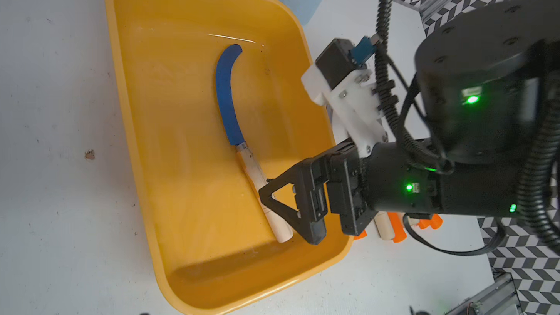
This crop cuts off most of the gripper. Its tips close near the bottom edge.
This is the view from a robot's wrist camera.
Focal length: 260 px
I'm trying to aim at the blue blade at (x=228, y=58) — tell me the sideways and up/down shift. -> 48 mm left, 52 mm up
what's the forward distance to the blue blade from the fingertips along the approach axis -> 339 mm
